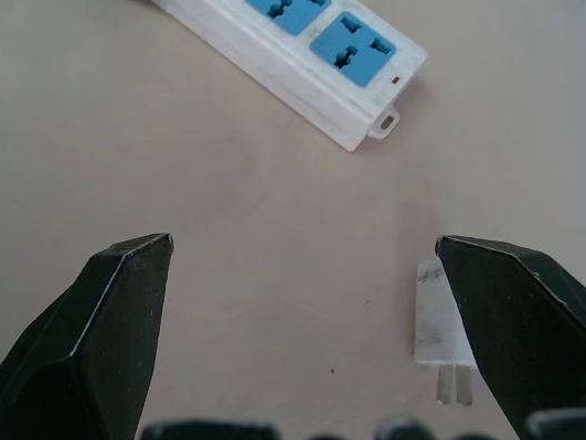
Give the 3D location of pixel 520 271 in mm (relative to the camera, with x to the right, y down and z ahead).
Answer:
(38, 9, 75)

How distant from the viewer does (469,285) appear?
0.09 metres

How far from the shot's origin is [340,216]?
0.22 m

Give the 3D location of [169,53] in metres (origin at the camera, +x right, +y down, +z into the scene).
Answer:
(-0.066, -0.090, 0.229)

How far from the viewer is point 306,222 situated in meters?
0.21

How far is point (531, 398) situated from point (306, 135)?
0.18m

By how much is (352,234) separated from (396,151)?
0.06m

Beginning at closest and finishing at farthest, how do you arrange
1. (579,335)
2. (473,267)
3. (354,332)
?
(579,335), (473,267), (354,332)

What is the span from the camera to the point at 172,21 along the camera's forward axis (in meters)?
0.23

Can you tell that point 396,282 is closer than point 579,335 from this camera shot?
No

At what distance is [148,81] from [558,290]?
20.9cm

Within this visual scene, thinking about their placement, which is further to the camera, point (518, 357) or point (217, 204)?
point (217, 204)

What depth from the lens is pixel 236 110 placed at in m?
0.23

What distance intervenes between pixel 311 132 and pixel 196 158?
0.204 feet

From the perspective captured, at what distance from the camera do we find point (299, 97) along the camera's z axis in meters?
0.22

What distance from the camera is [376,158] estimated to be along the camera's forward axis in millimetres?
236

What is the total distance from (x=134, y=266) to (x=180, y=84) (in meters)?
0.17

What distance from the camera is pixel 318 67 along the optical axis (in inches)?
7.96

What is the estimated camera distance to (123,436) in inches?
2.70

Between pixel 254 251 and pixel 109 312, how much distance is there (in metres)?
0.14

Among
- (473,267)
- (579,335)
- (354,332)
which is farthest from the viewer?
(354,332)

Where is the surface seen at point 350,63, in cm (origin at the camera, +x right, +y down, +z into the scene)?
(2.7, -7.4, 20.6)

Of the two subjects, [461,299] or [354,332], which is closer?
[461,299]
